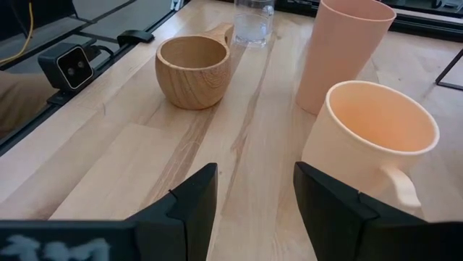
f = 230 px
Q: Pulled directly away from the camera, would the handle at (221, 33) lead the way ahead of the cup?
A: yes
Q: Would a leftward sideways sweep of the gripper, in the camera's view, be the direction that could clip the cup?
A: no
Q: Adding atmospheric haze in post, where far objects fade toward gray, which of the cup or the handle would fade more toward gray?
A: the handle
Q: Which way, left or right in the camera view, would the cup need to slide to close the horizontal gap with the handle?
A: left
